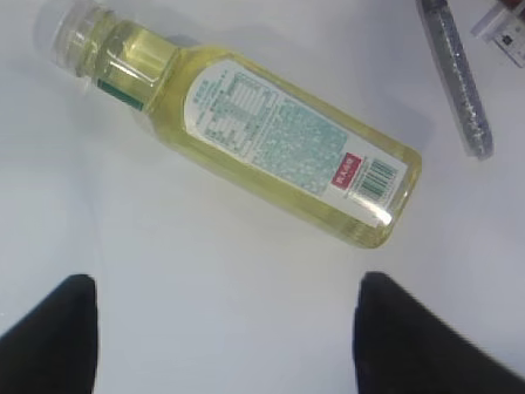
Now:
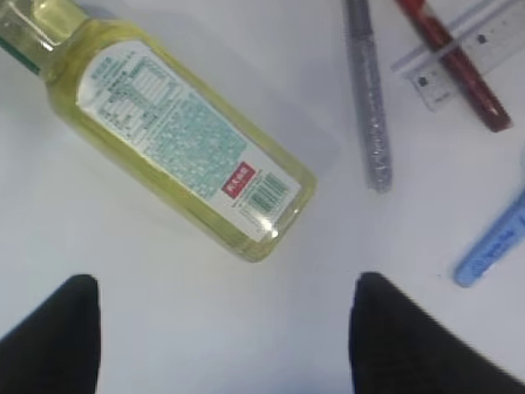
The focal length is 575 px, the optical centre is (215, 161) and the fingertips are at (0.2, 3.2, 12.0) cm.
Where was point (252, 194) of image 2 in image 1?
[362, 181]
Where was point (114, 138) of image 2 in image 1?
[222, 154]
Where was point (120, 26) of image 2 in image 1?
[207, 49]
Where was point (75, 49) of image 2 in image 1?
[171, 79]
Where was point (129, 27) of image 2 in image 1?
[216, 49]
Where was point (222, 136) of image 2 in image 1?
[323, 132]
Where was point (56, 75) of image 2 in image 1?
[155, 106]
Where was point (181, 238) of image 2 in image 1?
[292, 238]
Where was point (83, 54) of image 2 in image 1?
[180, 82]
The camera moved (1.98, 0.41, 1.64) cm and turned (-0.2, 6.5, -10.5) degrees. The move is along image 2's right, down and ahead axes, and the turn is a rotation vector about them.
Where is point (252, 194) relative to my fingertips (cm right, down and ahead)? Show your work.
Same point in image 1: (362, 181)
Lens distortion: small
Corrected for the turn = (362, 181) rotated by (0.2, -6.5, 10.5) degrees = (289, 199)
Disparity in x = 289 - 252 = 37 px
Pixels from centre = 289 - 215 = 74 px
Depth = (focal length * move right - pixels from centre * move ahead) / disparity = (575 * 1.98 - 74 * 1.64) / 37 = (1138.5 - 121.36) / 37 = 1017.14 / 37 = 27.5 cm
Right of the camera = (x - centre x) * depth / focal length = (252 - 215) * 27.5 / 575 = 1.8 cm
Down from the camera = (y - centre y) * depth / focal length = (194 - 161) * 27.5 / 575 = 1.6 cm
From the fingertips = (right, down, depth) - fingertips = (1.8, 1.6, 27.5) - (0.2, 3.2, 12.0) = (1.6, -1.6, 15.5) cm
If I closed now, would that point be between the fingertips? no
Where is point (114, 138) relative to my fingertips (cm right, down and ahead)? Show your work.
Same point in image 1: (222, 154)
Lens distortion: small
Corrected for the turn = (222, 154) rotated by (0.2, -6.5, 10.5) degrees = (158, 147)
Disparity in x = 158 - 114 = 44 px
Pixels from centre = 158 - 215 = -57 px
Depth = (focal length * move right - pixels from centre * move ahead) / disparity = (575 * 1.98 - (-57) * 1.64) / 44 = (1138.5 - (-93.48)) / 44 = 1231.98 / 44 = 28.0 cm
Right of the camera = (x - centre x) * depth / focal length = (114 - 215) * 28.0 / 575 = -4.9 cm
Down from the camera = (y - centre y) * depth / focal length = (138 - 161) * 28.0 / 575 = -1.1 cm
From the fingertips = (right, down, depth) - fingertips = (-4.9, -1.1, 28.0) - (0.2, 3.2, 12.0) = (-5.1, -4.3, 16.0) cm
If I closed now, would that point be between the fingertips? no
